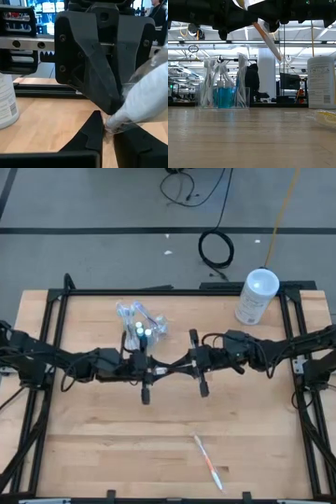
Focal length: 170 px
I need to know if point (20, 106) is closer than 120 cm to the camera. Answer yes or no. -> yes
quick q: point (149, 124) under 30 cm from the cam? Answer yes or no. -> no
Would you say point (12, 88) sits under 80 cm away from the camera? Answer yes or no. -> yes
